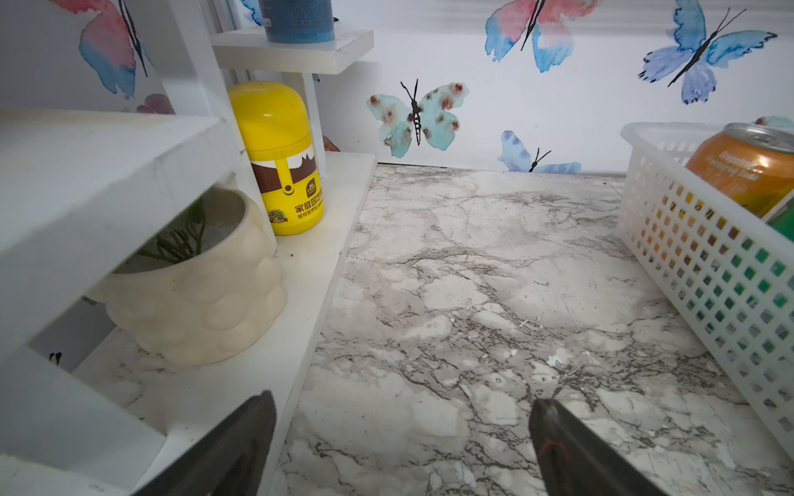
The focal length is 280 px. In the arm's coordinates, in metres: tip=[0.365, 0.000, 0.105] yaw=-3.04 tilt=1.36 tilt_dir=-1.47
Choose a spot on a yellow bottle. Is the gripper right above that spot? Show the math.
Yellow bottle: at (269, 106)
Where the gripper would land: (397, 489)
Gap right in the picture ≈ -0.107 m
Gap up in the picture ≈ 0.202 m
Picture right, in the arm's axes = (cos(yaw), sin(yaw)) = (cos(-3.04), sin(-3.04)) = (-0.995, -0.101)
Picture up, in the arm's axes = (-sin(yaw), cos(yaw)) = (0.101, -0.995)
Move = gap right · picture right + gap up · picture up = -0.107 · (-0.995, -0.101) + 0.202 · (0.101, -0.995) = (0.127, -0.190) m
Target = tip + move = (0.365, 0.000) + (0.127, -0.190) = (0.492, -0.190) m
Distance to move = √(0.127² + (-0.190)²) = 0.229 m
Lined up (within 0.02 m)? 0.229 ≥ 0.02, so no
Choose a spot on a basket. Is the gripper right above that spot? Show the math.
Basket: at (718, 261)
Where the gripper would land: (397, 489)
Gap right in the picture ≈ 0.224 m
Gap up in the picture ≈ 0.107 m
Picture right, in the arm's axes = (cos(yaw), sin(yaw)) = (cos(-3.04), sin(-3.04)) = (-0.995, -0.101)
Picture up, in the arm's axes = (-sin(yaw), cos(yaw)) = (0.101, -0.995)
Move = gap right · picture right + gap up · picture up = 0.224 · (-0.995, -0.101) + 0.107 · (0.101, -0.995) = (-0.212, -0.129) m
Target = tip + move = (0.365, 0.000) + (-0.212, -0.129) = (0.153, -0.129) m
Distance to move = √((-0.212)² + (-0.129)²) = 0.248 m
Lined up (within 0.02 m)? 0.248 ≥ 0.02, so no
